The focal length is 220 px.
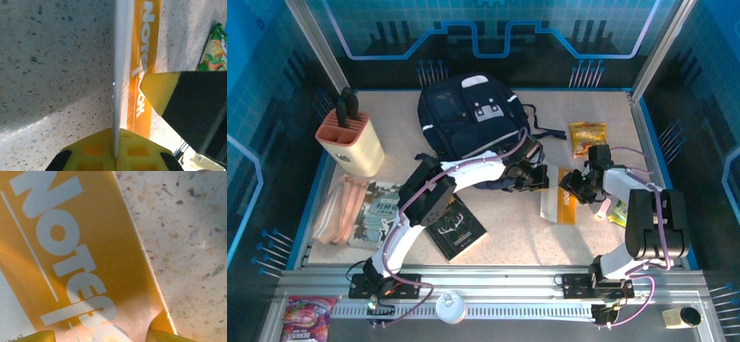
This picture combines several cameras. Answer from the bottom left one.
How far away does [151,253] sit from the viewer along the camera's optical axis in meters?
0.08

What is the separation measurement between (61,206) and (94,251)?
0.85 inches

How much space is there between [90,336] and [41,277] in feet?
0.12

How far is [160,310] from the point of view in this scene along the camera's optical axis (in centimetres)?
8.7

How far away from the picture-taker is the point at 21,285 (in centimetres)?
10.1

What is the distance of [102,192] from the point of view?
78mm

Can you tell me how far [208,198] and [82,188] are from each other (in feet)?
0.14

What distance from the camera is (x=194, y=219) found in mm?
73

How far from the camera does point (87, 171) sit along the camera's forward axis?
77mm

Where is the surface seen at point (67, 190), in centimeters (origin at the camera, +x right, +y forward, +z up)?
(-1.7, 8.1, 2.5)

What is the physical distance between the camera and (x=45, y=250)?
9.1cm

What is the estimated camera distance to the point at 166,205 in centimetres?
7.4

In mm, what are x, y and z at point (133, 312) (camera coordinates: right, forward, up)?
(8, 90, -24)

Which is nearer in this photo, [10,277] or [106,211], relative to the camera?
[106,211]

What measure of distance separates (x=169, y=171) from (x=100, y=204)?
2.5cm

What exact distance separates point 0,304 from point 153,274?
0.267 ft

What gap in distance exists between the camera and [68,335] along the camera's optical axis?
0.10 m

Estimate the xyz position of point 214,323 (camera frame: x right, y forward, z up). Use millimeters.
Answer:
(37, 81, -24)

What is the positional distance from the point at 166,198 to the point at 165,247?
0.02 metres
